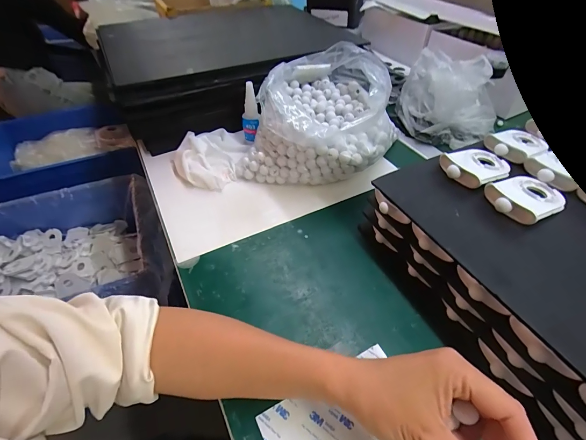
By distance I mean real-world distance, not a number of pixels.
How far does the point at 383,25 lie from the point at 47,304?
43.45 inches

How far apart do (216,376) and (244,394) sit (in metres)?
0.030

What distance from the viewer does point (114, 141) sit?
1213mm

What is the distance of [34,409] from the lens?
7.76 inches

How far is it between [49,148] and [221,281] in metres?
1.187

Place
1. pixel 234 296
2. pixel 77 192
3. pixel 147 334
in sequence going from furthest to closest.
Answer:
1. pixel 77 192
2. pixel 234 296
3. pixel 147 334

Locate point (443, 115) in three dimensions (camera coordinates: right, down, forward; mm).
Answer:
(276, -190, 555)

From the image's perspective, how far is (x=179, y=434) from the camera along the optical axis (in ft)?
1.358

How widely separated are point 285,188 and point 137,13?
887 millimetres

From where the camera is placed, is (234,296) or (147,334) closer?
(147,334)

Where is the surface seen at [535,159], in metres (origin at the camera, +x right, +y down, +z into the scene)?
(0.301, -0.075, 0.377)

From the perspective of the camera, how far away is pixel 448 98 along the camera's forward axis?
526 mm

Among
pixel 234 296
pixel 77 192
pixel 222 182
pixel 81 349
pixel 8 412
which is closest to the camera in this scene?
pixel 8 412

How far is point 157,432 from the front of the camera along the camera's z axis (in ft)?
1.350

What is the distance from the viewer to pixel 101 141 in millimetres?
1231

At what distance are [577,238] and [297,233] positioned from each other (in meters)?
0.304

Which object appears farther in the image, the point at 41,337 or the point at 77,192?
the point at 77,192

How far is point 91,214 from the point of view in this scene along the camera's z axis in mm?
933

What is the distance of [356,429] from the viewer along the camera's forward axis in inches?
10.42

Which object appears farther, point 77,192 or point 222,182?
point 77,192

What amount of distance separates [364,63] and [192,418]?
582 millimetres

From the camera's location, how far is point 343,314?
1.122 feet

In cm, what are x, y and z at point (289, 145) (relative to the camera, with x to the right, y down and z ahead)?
(-0.5, -10.7, 43.5)
